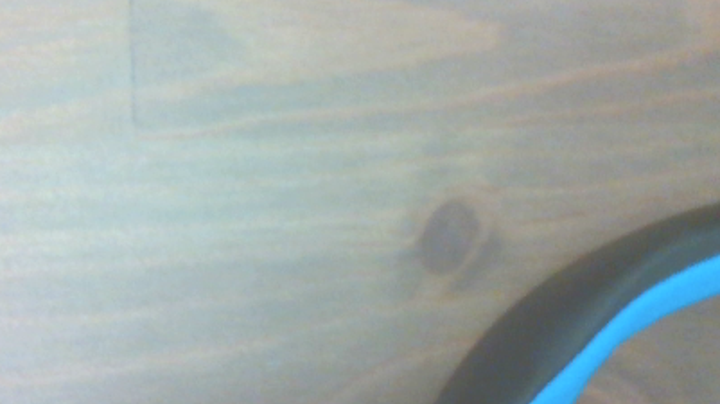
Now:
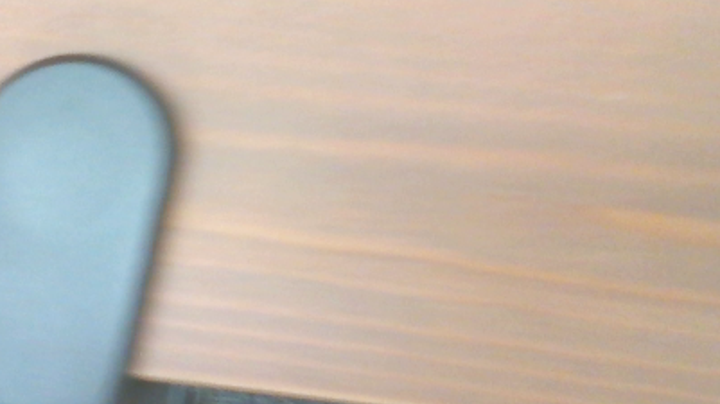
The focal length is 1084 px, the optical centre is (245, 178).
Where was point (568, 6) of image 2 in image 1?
out of view
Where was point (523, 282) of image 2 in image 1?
out of view
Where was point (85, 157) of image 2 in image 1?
out of view
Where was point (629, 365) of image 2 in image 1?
out of view
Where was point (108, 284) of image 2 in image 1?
out of view
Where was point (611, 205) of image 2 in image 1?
out of view
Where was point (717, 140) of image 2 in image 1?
out of view
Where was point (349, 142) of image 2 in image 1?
out of view
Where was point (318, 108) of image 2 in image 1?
out of view
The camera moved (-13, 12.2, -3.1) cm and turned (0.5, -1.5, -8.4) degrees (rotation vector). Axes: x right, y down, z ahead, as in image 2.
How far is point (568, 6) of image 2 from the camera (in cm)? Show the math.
Match in image 1: out of view, so can't triangulate
Depth by eye ≈ 20.0 cm
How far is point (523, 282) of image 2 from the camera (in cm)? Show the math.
Match in image 1: out of view, so can't triangulate
Depth by eye ≈ 20.2 cm
